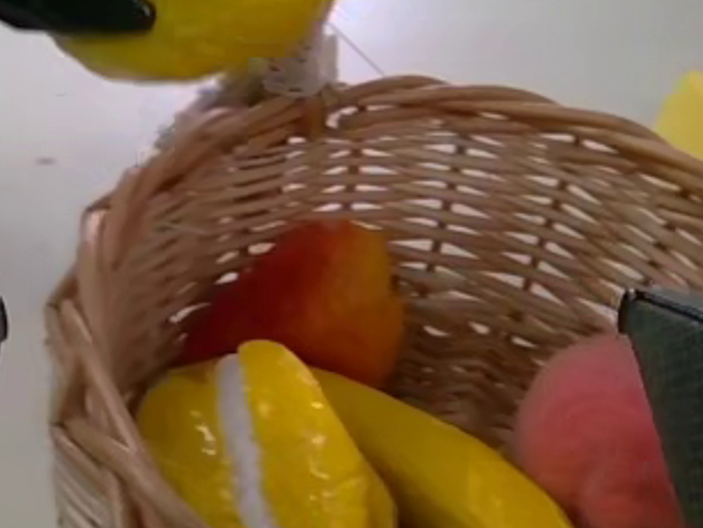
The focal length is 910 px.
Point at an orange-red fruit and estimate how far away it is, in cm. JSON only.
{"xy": [306, 301], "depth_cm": 26.4}
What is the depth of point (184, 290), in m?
0.255
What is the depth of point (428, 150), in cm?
27.2
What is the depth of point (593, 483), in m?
0.225
